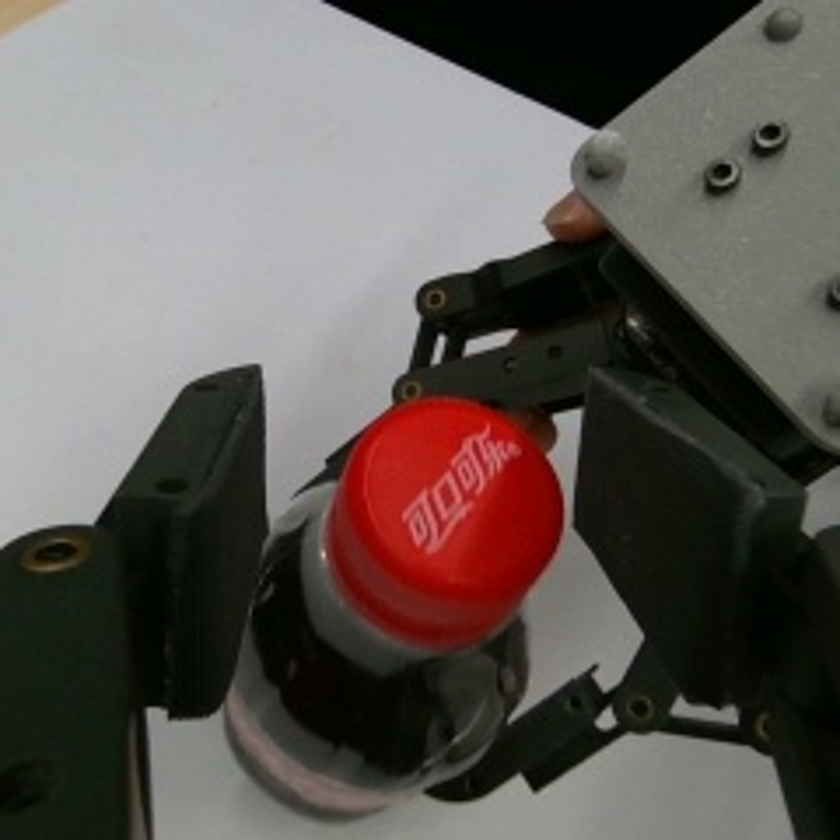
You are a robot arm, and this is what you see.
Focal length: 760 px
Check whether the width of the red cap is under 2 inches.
Yes
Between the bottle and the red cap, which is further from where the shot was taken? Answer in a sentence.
The bottle, it's more distant.
